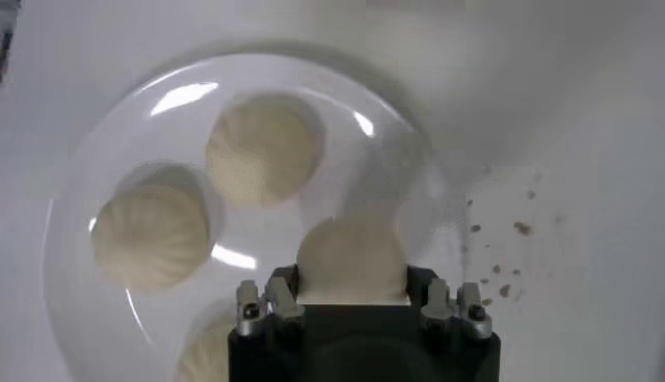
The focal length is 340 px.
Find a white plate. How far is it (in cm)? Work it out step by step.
Position in the image: (123, 332)
Edges: (43, 268), (425, 140)
Apparent size = √((425 − 43)² + (268 − 140)²) = 403 px
Physical size ≈ 34.0 cm
Depth = focal length × physical size ÷ apparent size = 340 × 34.0 ÷ 403 = 28.7 cm
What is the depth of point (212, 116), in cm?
28.5
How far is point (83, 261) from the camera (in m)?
0.28
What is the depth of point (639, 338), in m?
0.33
